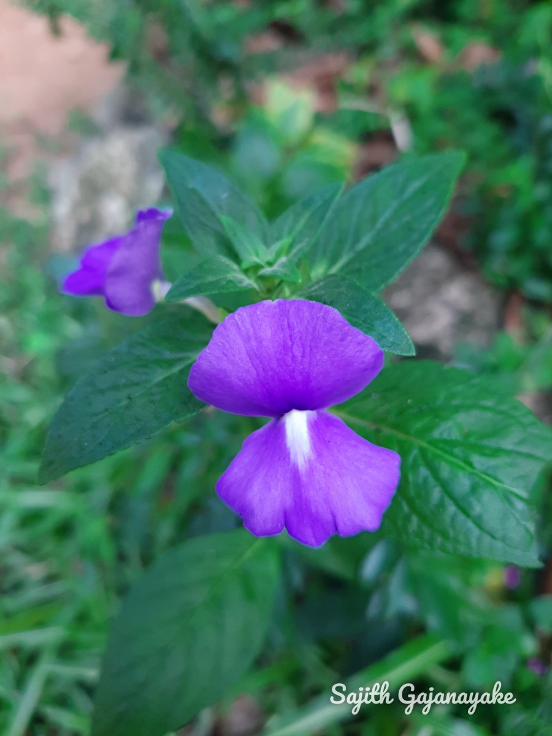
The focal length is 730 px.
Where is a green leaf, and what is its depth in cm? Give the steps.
Location: (127, 395)
Edge pixels: (39, 475), (208, 323)
Size in the image = √((208 - 39)² + (475 - 323)²) = 227 px
Real size ≈ 3.1 cm
Depth = focal length · real size / size in the image = 730 · 3.1 / 227 = 10.0 cm
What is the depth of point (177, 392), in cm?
10.2
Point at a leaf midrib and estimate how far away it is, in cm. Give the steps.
Location: (434, 451)
Edge pixels: (334, 411), (525, 498)
Size in the image = √((525 - 334)² + (498 - 411)²) = 210 px
Real size ≈ 3.1 cm
Depth = focal length · real size / size in the image = 730 · 3.1 / 210 = 10.8 cm
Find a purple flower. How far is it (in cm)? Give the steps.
Location: (299, 427)
Edge pixels: (264, 302), (330, 536)
Size in the image = √((330 - 264)² + (536 - 302)²) = 243 px
Real size ≈ 3.2 cm
Depth = focal length · real size / size in the image = 730 · 3.2 / 243 = 9.6 cm
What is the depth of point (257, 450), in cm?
10.0
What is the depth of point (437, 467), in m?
0.108
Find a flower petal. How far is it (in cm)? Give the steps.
Location: (284, 360)
Edge pixels: (191, 370), (379, 349)
Size in the image = √((379 - 191)² + (370 - 349)²) = 189 px
Real size ≈ 2.4 cm
Depth = focal length · real size / size in the image = 730 · 2.4 / 189 = 9.3 cm
